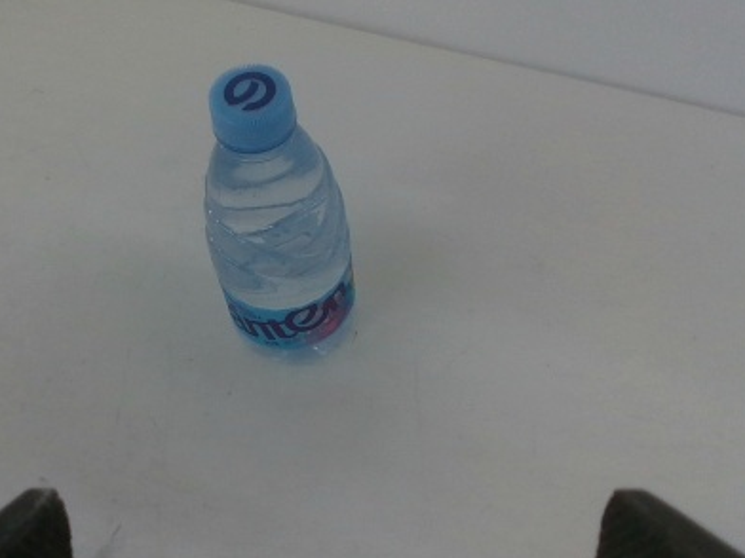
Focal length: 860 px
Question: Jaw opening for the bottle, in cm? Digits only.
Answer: 5.9

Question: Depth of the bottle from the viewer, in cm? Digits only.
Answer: 35.1

